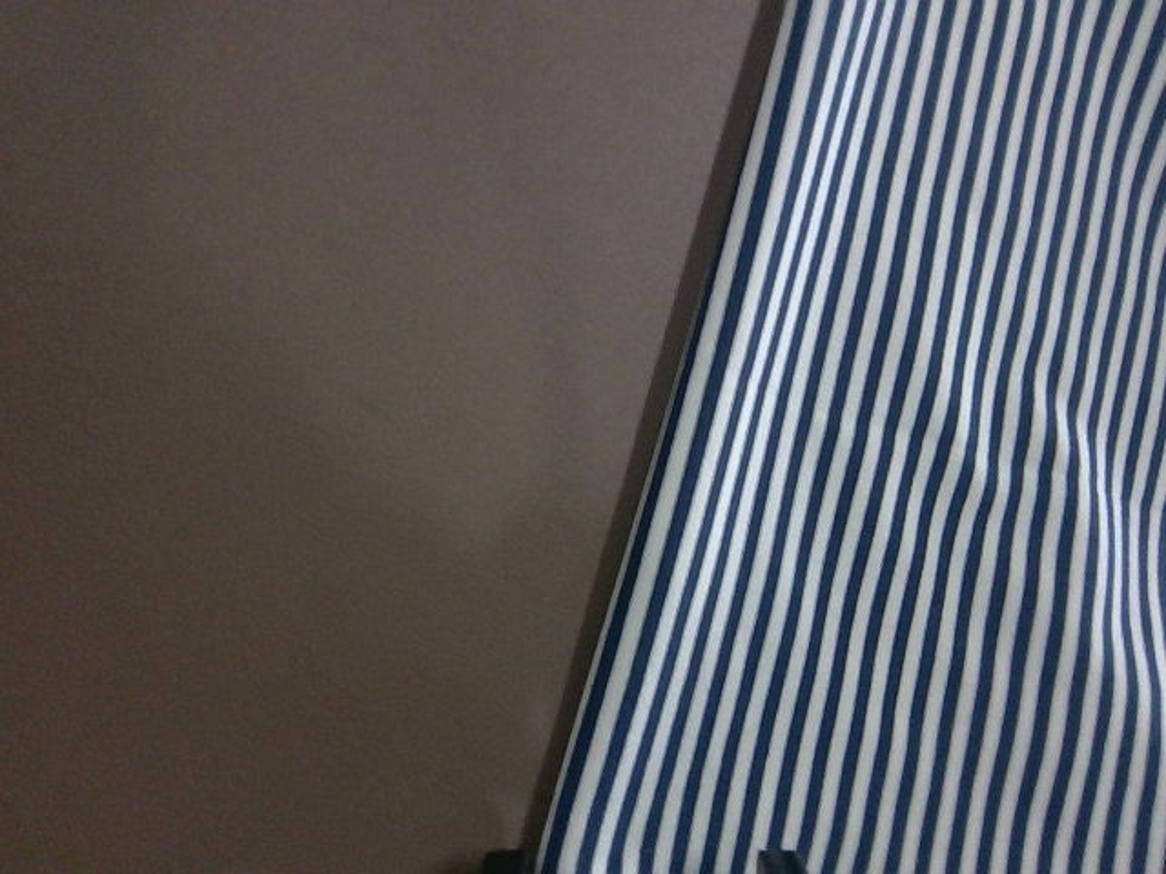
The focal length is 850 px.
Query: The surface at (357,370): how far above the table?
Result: 0 millimetres
